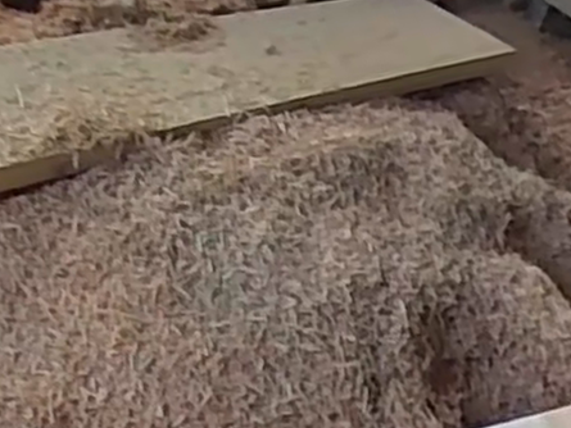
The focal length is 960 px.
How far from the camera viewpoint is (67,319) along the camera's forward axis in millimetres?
1005

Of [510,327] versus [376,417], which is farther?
[510,327]

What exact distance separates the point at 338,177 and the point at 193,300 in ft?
0.912

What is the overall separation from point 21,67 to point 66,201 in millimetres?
271

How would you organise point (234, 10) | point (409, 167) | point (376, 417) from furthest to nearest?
point (234, 10) > point (409, 167) > point (376, 417)

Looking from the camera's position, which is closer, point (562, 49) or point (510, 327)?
point (510, 327)

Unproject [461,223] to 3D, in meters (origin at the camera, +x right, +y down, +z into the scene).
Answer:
(0.225, 0.012, 1.246)

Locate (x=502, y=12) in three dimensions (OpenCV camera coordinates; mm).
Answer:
(524, -489, 2337)

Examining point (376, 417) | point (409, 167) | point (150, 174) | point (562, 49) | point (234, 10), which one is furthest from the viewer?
point (562, 49)

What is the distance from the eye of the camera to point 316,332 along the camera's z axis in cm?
104.0

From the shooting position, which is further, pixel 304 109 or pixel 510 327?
pixel 304 109

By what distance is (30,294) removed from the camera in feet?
3.342

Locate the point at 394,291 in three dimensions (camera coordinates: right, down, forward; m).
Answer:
(0.125, 0.089, 1.115)

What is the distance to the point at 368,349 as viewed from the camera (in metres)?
1.056

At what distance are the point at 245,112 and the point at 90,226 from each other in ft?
0.997

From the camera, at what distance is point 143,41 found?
54.91 inches

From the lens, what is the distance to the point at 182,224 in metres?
1.086

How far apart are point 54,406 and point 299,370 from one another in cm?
25.4

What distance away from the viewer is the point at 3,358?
969 millimetres

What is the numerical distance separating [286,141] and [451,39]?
47.6 centimetres

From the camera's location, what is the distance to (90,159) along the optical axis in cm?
113.2

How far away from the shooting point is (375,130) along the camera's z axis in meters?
1.320

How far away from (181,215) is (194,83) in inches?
11.37
